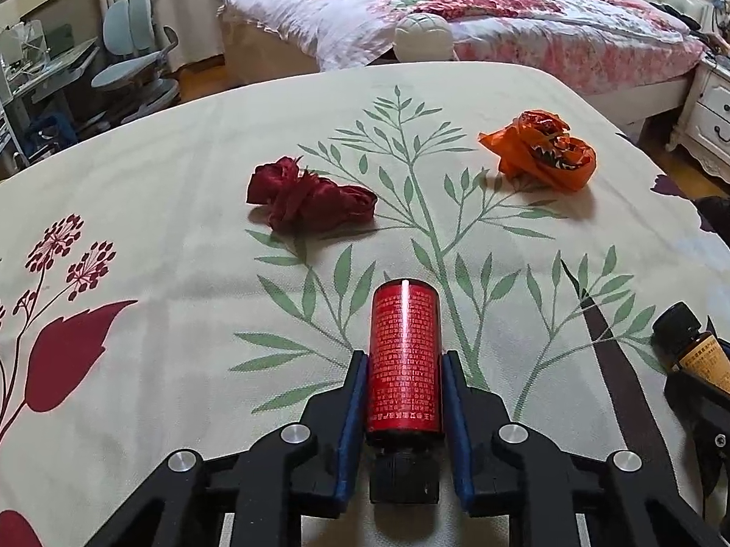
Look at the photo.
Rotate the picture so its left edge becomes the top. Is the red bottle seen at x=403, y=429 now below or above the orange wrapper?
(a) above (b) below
a
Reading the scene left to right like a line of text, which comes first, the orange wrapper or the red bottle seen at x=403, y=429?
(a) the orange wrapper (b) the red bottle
b
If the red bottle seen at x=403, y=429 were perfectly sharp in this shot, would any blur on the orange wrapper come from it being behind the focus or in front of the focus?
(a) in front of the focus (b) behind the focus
b
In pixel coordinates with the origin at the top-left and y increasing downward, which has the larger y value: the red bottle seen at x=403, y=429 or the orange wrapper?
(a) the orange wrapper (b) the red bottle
b
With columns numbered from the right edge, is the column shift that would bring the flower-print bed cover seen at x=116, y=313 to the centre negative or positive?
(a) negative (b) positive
a
